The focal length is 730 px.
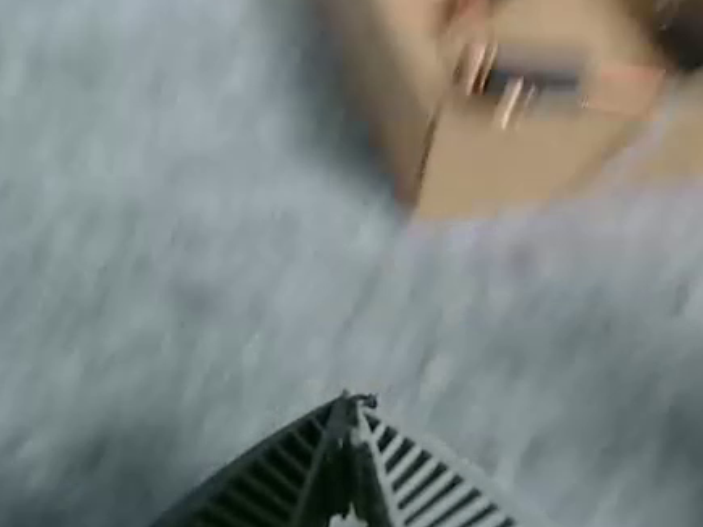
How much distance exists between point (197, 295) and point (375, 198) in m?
0.07

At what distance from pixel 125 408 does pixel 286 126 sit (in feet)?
0.38

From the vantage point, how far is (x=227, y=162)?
24.6 cm

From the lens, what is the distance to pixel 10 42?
0.28 m

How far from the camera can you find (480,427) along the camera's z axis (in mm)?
192

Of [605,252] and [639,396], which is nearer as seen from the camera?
[639,396]

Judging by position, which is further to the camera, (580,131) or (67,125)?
(67,125)

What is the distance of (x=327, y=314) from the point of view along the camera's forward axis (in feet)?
0.69

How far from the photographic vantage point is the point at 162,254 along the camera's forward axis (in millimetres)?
222

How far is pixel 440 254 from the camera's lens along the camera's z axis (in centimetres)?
22.7

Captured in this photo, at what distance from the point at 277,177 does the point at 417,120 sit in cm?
5.8

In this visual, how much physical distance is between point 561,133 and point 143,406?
0.14 meters

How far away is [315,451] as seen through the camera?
11.3 cm

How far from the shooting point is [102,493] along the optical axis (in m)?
0.18

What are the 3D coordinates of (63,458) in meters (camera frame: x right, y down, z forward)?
(-0.071, 0.048, 0.183)

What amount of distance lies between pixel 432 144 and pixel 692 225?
10.3cm

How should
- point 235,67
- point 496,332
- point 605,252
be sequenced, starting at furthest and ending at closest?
1. point 235,67
2. point 605,252
3. point 496,332

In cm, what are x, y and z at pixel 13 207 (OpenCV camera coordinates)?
(-10.2, -1.7, 22.9)

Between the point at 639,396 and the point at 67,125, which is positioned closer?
the point at 639,396

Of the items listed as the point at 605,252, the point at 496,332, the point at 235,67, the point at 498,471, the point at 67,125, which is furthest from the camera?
the point at 235,67

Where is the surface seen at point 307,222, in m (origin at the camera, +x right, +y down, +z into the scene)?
(-0.014, -0.013, 0.233)

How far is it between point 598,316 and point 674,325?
0.077 ft

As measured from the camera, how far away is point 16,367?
0.20 m
